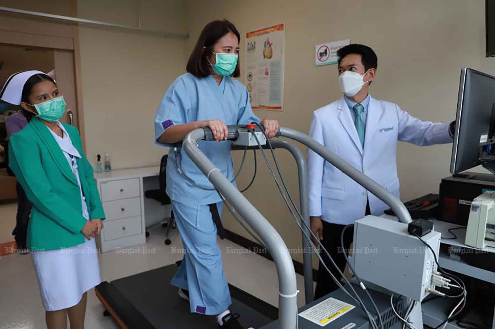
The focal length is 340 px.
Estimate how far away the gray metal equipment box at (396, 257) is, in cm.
95.3
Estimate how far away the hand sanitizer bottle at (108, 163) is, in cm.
384.6
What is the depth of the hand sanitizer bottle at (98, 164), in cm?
380.9
